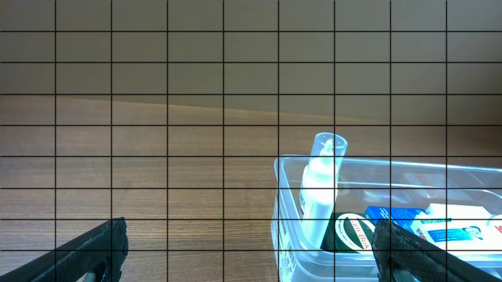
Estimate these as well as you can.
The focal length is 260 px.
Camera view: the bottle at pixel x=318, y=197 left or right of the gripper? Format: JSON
{"estimate": "right"}
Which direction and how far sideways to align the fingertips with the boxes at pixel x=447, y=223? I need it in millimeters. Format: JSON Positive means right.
{"right_mm": 210}
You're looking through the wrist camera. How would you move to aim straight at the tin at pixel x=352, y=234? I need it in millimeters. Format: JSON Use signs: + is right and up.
{"right_mm": 113, "up_mm": -146}
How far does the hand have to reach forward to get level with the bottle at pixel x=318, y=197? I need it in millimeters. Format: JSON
{"estimate_mm": 115}
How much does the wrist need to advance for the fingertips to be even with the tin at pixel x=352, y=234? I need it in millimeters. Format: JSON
{"estimate_mm": 138}
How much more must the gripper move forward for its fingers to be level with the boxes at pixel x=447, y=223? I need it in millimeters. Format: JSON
{"estimate_mm": 134}
